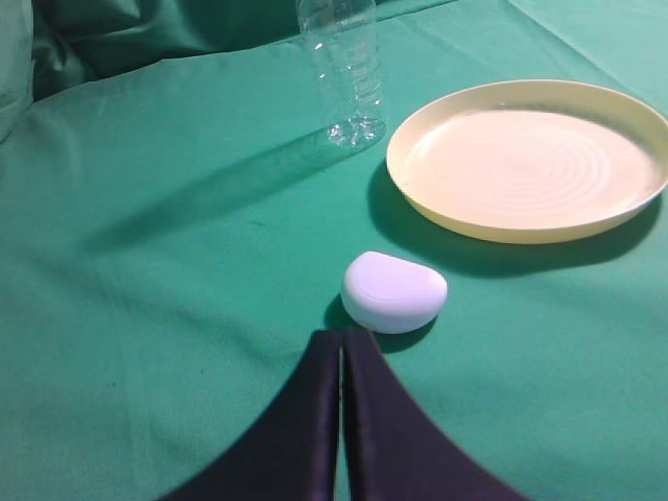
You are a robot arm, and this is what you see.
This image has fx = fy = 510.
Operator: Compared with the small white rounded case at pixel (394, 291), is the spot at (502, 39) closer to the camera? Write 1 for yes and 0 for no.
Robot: 0
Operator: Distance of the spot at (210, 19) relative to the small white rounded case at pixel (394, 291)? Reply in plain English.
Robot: The small white rounded case at pixel (394, 291) and the spot at (210, 19) are 527 millimeters apart.
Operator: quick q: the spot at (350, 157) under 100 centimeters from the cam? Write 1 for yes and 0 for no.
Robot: 1
